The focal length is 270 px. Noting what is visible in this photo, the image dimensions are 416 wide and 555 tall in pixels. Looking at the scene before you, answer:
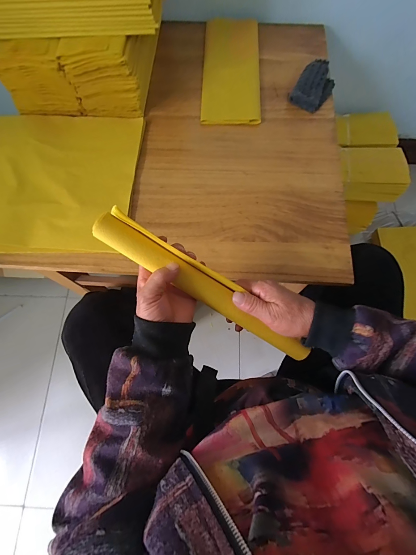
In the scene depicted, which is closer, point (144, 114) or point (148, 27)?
point (148, 27)

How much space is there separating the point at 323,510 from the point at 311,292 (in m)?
0.442

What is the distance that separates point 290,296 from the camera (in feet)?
1.047

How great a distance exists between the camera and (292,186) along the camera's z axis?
1.638ft

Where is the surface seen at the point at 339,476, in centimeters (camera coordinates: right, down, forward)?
(10.0, 15.1, 20.2)

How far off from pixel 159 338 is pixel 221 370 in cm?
58.1

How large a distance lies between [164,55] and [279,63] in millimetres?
264

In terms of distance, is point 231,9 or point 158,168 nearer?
point 158,168

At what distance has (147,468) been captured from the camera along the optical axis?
0.261m

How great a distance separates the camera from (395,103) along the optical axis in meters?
1.047

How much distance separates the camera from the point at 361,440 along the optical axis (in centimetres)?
22.7

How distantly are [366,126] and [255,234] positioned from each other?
64.4cm

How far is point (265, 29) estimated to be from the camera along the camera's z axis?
2.068 feet

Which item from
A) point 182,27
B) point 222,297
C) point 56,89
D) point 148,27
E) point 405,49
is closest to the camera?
point 222,297

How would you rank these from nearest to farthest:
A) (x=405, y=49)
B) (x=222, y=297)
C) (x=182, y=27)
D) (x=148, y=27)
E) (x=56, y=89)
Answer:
(x=222, y=297) → (x=148, y=27) → (x=56, y=89) → (x=182, y=27) → (x=405, y=49)

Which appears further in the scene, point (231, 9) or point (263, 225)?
point (231, 9)

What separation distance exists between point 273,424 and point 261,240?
0.946 feet

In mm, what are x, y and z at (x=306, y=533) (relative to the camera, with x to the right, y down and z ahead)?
(63, 163, 169)

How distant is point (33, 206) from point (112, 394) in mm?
390

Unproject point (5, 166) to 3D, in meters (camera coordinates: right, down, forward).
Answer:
(-0.383, -0.209, 0.503)

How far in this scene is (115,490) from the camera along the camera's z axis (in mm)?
242

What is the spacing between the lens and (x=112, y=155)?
516 mm

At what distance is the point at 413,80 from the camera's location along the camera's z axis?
0.960m
